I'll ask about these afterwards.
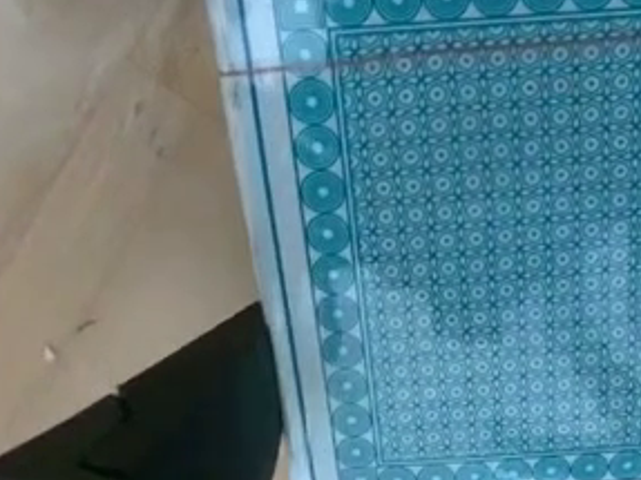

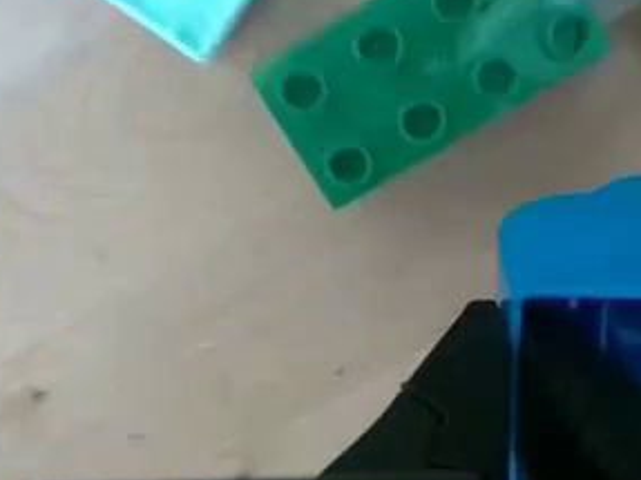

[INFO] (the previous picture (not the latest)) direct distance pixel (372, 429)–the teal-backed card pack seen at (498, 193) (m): 0.035
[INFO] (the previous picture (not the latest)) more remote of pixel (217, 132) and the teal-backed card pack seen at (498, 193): pixel (217, 132)
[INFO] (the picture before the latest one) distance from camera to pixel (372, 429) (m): 0.095
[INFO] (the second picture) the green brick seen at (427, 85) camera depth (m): 0.135
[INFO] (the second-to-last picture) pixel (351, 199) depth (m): 0.084
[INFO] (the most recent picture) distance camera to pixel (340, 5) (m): 0.150
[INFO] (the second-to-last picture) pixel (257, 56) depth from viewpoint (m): 0.079
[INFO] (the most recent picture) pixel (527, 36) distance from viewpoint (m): 0.132
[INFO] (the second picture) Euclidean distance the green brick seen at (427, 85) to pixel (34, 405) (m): 0.119
